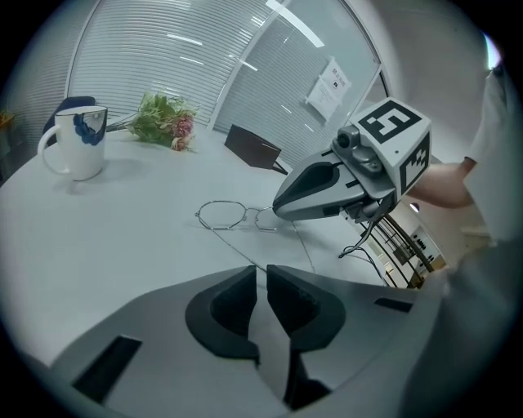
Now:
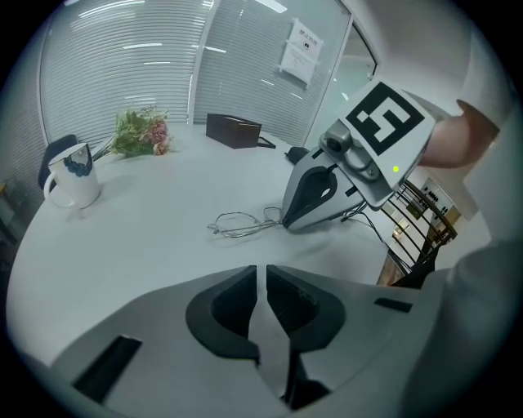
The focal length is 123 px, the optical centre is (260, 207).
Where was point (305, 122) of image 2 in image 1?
hidden
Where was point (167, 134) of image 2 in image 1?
[191, 131]
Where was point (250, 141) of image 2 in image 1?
[266, 163]
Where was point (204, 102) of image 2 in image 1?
[229, 113]
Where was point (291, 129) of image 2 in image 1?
[302, 160]
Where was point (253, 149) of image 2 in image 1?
[267, 171]
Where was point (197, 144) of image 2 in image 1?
[214, 150]
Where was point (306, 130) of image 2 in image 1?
hidden
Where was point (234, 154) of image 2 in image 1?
[249, 171]
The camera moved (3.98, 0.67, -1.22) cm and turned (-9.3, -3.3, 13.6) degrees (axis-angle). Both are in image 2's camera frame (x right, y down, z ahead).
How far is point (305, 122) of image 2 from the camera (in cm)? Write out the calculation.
In image 1: hidden, so can't triangulate
Depth ≈ 103.9 cm
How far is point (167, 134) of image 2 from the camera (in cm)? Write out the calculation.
In image 1: (191, 131)
Lens distortion: too large to triangulate
Depth ≈ 26.6 cm
